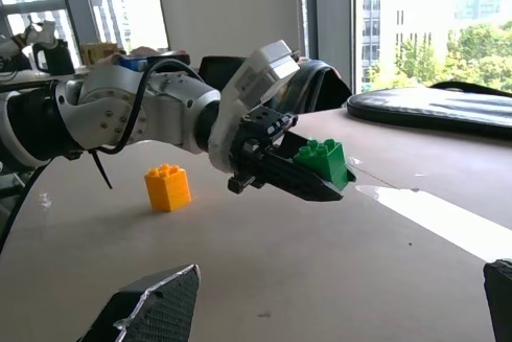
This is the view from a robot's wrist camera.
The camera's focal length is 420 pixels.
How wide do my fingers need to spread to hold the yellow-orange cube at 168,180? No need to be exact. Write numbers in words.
Four centimetres.
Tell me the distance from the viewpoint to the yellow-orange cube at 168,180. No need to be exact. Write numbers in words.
Forty-two centimetres.
